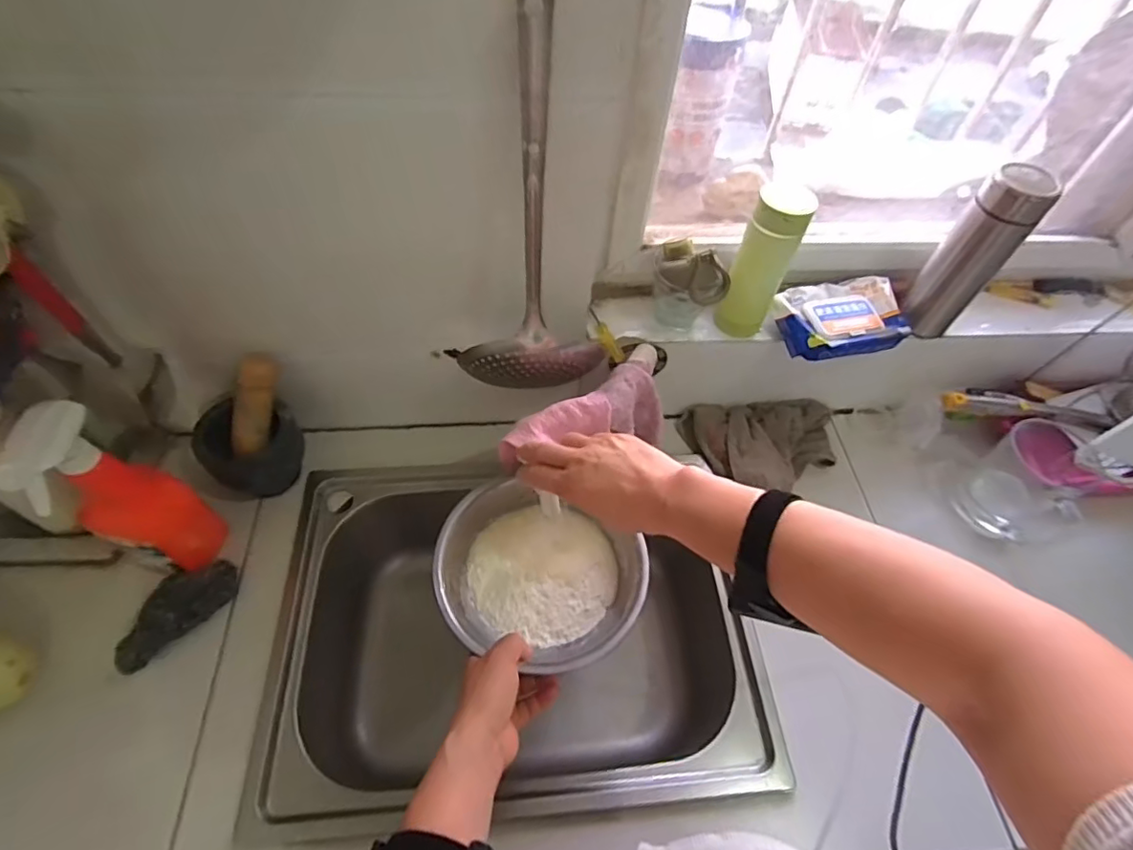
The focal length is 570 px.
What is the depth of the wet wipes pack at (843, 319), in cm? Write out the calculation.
Endpoints: (776, 328), (900, 310)
Actual size ~ 16.2 cm
Size in pixels = sqrt((900 - 776)**2 + (328 - 310)**2) = 125 px
Depth = focal length * actual size / size in pixels = 570 * 16.2 / 125 = 73.9 cm
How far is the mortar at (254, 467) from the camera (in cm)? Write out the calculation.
Endpoints: (191, 446), (304, 446)
Actual size ~ 13.9 cm
Size in pixels = 304 - 191 = 113 px
Depth = focal length * actual size / size in pixels = 570 * 13.9 / 113 = 70.1 cm
